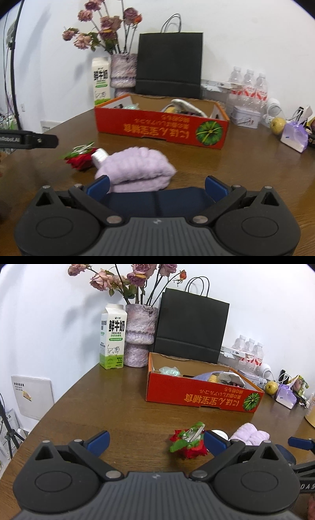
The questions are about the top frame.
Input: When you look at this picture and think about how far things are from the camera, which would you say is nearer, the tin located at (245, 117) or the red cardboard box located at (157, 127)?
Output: the red cardboard box
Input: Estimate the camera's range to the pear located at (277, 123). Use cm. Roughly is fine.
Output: ~39 cm
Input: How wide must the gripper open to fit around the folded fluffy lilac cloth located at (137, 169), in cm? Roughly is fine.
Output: ~6 cm
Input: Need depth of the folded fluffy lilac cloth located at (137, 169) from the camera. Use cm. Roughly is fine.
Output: ~17 cm
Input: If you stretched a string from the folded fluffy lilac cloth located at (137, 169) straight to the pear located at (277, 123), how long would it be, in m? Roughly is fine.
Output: ~0.52 m
